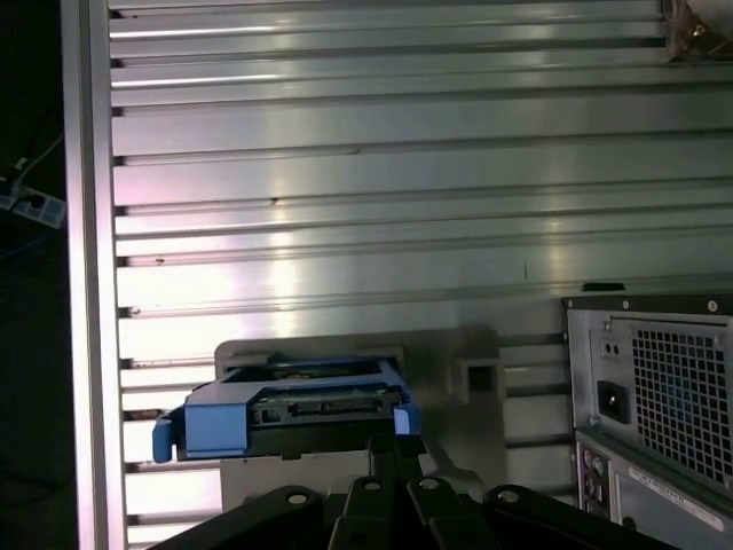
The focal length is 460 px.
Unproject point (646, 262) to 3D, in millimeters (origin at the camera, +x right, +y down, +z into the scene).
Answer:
(229, -14, 366)

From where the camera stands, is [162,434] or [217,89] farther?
[217,89]

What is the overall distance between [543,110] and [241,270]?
0.908 feet

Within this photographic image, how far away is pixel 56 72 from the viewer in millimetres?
1204

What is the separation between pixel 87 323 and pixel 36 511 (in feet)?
3.813

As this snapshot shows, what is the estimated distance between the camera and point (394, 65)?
14.51 inches

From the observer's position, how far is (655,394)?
272mm

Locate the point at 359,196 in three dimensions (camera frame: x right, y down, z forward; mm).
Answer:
(-4, -67, 363)

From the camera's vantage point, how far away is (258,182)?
36.2cm

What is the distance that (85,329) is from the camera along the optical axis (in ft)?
1.154

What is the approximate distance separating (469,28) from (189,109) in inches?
9.35

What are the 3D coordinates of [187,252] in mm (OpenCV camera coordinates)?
(-139, -22, 358)

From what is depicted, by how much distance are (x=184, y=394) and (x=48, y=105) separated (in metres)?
1.228

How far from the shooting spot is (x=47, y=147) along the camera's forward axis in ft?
3.898

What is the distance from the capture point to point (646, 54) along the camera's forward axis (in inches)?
14.71

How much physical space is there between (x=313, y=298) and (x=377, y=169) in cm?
11.5

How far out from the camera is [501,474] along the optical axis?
348mm

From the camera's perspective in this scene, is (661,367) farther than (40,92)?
No

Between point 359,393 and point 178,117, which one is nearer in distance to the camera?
point 359,393

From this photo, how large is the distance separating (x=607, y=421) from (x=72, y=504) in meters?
1.334

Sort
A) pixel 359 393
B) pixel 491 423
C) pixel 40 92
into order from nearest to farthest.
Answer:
pixel 359 393 → pixel 491 423 → pixel 40 92

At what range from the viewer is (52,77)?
1.203 m

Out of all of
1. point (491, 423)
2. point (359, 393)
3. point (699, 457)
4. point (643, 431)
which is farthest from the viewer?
point (491, 423)
